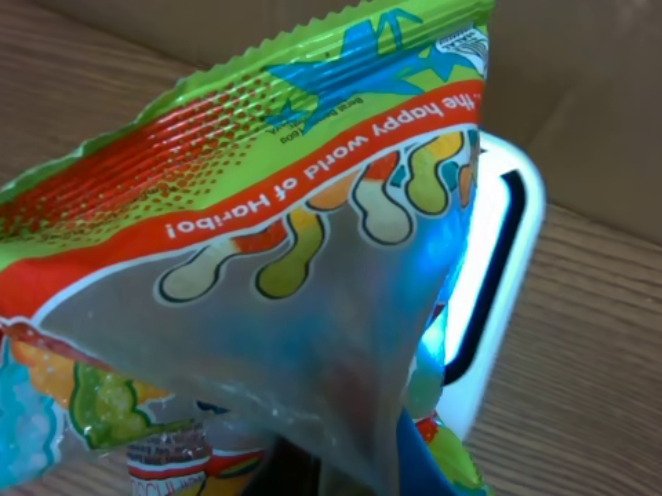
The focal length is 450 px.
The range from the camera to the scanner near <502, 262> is 153 mm.
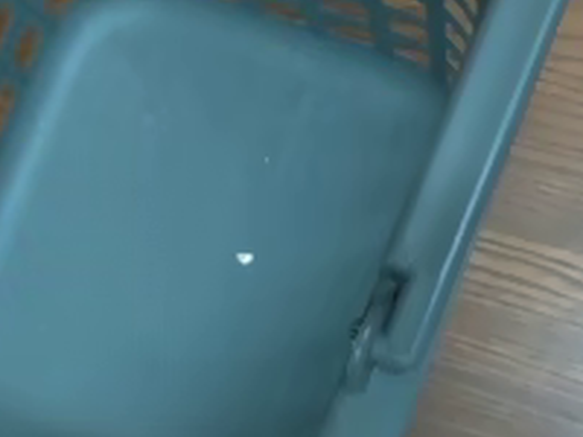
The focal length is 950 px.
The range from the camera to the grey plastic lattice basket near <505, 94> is 194 mm.
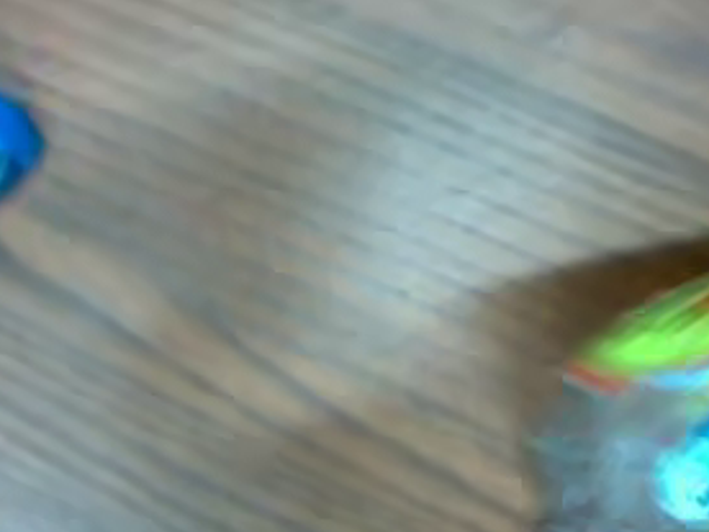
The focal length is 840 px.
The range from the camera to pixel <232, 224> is 208 mm.
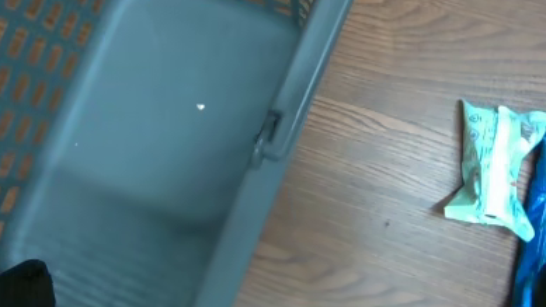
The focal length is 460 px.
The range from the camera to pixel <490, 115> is 422 mm.
